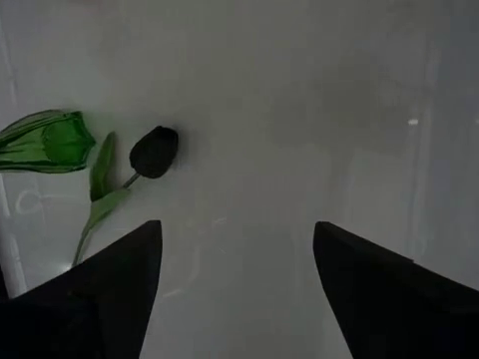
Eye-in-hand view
Query: Which way must you shift to be aligned with the green vase at (x=42, y=145): left or right?
Result: left
Query: Along the tool's pointing axis, how far past the tip is the green vase at (x=42, y=145) (mm)? Digits only.
Result: 178
